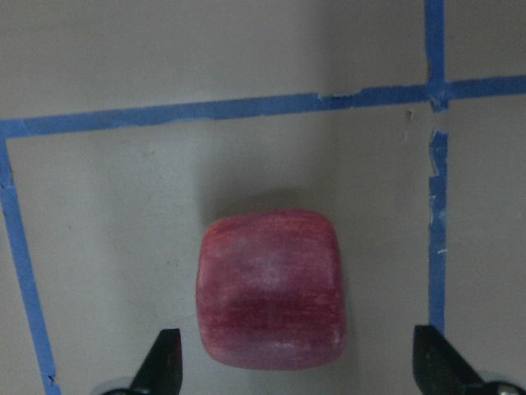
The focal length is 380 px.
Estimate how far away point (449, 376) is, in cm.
11.6
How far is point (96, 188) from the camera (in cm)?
21.4
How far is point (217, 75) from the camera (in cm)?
20.1
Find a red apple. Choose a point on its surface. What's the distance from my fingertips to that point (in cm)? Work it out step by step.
Where the fingertips would meet: at (294, 335), depth ~ 16.0 cm
Red apple: at (269, 290), depth ~ 16.0 cm
Ahead = object depth - fingertip depth = 16.0 - 16.0 = 0.0 cm
Right of the fingertips ~ -1.1 cm
Down from the fingertips ~ -1.9 cm
Distance = sqrt(ahead**2 + right**2 + down**2) = sqrt(0.0**2 + (-1.1)**2 + (-1.9)**2) = 2.2 cm
